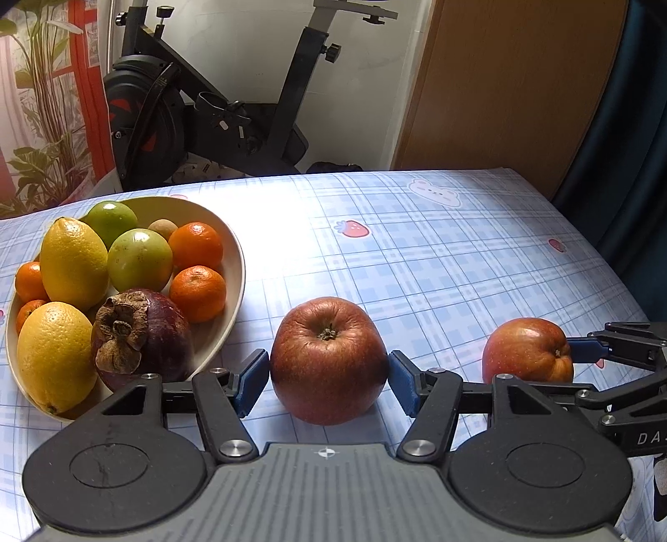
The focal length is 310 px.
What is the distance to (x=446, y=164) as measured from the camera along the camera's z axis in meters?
0.47

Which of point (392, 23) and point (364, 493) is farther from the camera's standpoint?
point (392, 23)

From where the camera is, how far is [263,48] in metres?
0.86

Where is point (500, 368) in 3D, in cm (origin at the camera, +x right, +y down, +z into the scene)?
(10.0, 5.1, 15.4)

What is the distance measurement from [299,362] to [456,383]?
61 mm

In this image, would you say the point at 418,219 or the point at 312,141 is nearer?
the point at 418,219

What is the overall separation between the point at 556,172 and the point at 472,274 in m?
0.38

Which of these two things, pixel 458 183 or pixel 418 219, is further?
pixel 458 183

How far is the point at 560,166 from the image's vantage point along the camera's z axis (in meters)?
0.41

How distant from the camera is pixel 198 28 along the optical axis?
2.575 ft

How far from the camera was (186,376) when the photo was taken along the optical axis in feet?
0.47

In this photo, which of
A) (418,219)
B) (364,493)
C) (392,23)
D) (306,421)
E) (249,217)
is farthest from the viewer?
(392,23)

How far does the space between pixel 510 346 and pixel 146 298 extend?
197 millimetres

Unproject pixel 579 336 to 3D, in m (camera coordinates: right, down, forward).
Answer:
(0.239, 0.053, 0.219)

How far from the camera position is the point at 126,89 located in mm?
698

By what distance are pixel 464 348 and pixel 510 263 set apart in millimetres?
127

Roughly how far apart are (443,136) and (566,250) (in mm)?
263

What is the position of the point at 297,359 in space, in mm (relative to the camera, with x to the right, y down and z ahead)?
(-12, 32, 121)

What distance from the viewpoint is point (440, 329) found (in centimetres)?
21.1

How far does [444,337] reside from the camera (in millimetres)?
206

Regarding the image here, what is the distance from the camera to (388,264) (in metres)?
0.25

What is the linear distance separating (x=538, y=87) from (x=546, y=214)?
20.9cm

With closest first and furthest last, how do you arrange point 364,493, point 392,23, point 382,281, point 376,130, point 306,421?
point 364,493 → point 306,421 → point 382,281 → point 392,23 → point 376,130
